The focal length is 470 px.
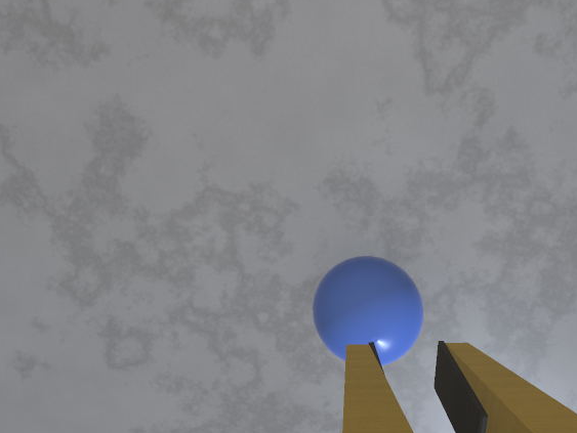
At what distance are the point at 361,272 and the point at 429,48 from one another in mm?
88

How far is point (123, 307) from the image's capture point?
21.0 centimetres

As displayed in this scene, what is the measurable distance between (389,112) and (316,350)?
4.34 inches

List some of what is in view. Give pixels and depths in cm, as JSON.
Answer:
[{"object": "ball", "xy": [368, 307], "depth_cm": 16.3}]

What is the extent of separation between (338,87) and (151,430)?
0.185 meters

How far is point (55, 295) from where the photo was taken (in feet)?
0.687

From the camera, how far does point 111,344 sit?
0.216 metres

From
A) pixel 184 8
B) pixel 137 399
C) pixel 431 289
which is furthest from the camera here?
pixel 137 399

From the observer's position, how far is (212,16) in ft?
0.575

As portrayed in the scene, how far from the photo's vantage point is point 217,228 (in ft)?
0.651

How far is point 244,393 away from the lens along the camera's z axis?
22.1 centimetres

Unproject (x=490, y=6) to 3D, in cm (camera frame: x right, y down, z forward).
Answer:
(7.4, -7.6, 17.2)

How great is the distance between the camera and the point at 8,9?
6.94 inches

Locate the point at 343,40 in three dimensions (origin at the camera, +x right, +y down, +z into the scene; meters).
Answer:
(0.021, -0.066, 0.176)

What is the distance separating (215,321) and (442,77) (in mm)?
140

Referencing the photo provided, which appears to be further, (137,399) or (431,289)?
(137,399)

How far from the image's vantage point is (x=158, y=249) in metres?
0.202
